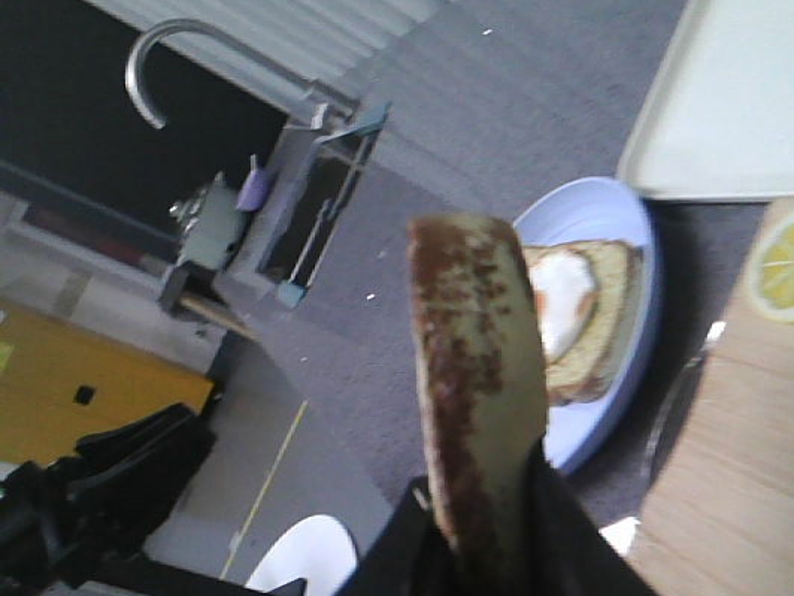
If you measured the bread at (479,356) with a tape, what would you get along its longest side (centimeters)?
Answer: 5.5cm.
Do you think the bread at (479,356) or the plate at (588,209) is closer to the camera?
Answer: The bread.
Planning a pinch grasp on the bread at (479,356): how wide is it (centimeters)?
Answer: 1.9cm.
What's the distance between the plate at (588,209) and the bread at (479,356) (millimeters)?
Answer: 410mm.
